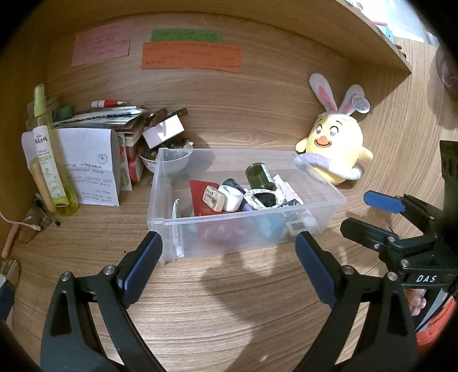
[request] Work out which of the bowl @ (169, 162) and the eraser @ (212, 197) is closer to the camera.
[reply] Of the eraser @ (212, 197) and the bowl @ (169, 162), the one nearer the lens is the eraser.
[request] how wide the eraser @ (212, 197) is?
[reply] Edge to edge, the eraser @ (212, 197) spans 2.6 cm.
